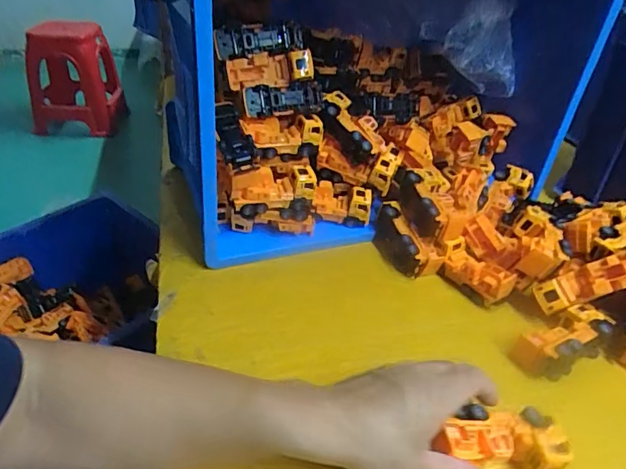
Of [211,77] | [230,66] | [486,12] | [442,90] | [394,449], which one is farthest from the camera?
[442,90]

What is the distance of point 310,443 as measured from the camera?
0.322 metres

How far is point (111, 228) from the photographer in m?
0.911

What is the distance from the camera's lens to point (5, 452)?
0.306 m

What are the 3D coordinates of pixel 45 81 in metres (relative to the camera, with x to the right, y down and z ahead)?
(-1.375, -0.782, 2.346)

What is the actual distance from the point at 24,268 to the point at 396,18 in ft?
2.344

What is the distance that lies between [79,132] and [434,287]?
2422mm

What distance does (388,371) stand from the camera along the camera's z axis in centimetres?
35.8

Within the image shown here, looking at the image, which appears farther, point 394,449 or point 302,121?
point 302,121

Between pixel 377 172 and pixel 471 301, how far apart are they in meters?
0.191

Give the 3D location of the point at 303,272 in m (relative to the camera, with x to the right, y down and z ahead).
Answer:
(-0.012, 0.045, 0.559)

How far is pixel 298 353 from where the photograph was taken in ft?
1.552

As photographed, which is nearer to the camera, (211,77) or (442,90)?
(211,77)

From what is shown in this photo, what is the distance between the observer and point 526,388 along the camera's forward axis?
0.459 metres

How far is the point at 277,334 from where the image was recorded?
48.3cm

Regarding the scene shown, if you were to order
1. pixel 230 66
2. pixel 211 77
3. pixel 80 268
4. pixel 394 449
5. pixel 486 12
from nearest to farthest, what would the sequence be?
pixel 394 449 → pixel 211 77 → pixel 230 66 → pixel 486 12 → pixel 80 268

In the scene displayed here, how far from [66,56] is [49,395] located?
2.324 m

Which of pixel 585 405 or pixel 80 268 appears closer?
pixel 585 405

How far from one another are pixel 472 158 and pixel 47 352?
58.6 cm

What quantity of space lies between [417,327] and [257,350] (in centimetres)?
17.3

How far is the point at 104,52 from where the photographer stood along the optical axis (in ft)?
7.489

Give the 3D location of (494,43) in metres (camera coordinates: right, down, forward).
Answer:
(0.251, -0.265, 0.665)

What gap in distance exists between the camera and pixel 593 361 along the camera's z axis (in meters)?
0.496
